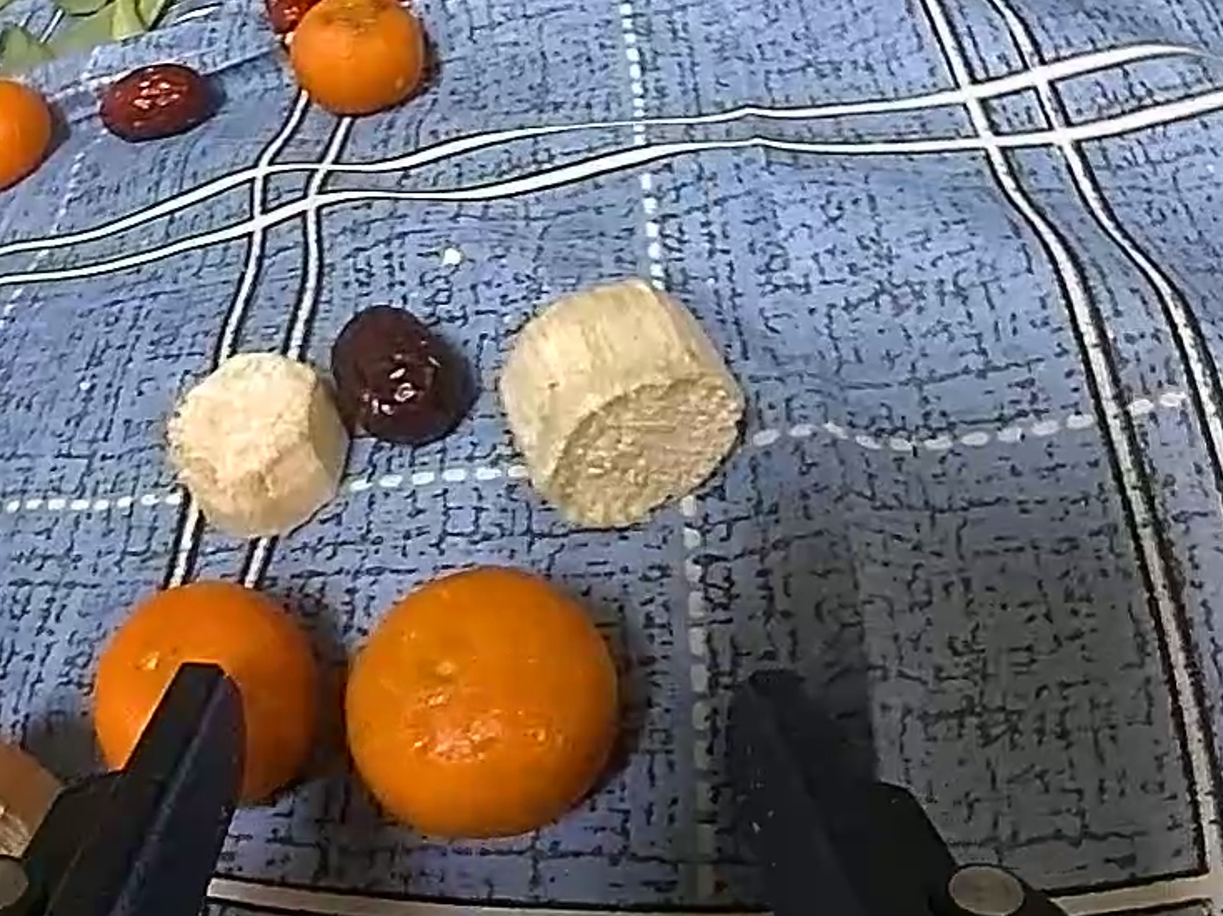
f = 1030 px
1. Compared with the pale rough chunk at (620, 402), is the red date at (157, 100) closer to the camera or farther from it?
farther
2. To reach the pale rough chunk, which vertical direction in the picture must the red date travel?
down
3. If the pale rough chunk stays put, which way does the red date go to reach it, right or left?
right
